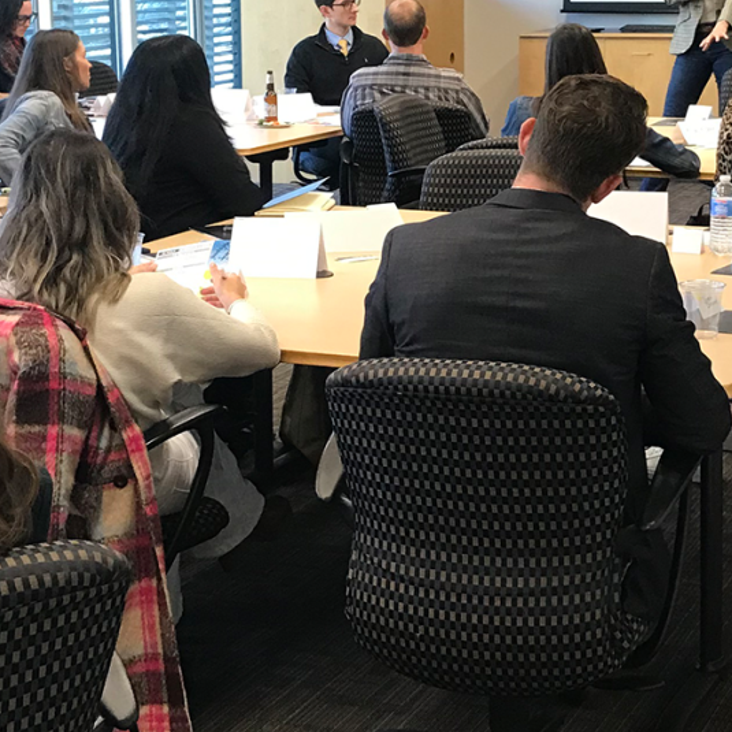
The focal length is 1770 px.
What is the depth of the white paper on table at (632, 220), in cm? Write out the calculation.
Edge pixels: (586, 211), (667, 229)
Real size ~ 22.5 cm
Apparent size = sqrt((667 - 586)**2 + (229 - 211)**2) = 83 px
Distance from the camera = focal length * real size / apparent size = 1770 * 22.5 / 83 = 479.8 cm
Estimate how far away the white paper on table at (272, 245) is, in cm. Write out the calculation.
Edge pixels: (229, 249), (324, 244)
Real size ~ 23.7 cm
Apparent size = sqrt((324 - 229)**2 + (249 - 244)**2) = 95 px
Distance from the camera = focal length * real size / apparent size = 1770 * 23.7 / 95 = 441.6 cm
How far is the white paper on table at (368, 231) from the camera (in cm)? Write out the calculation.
Edge pixels: (323, 221), (404, 221)
Real size ~ 23.0 cm
Apparent size = 404 - 323 = 81 px
Distance from the camera = focal length * real size / apparent size = 1770 * 23.0 / 81 = 502.6 cm
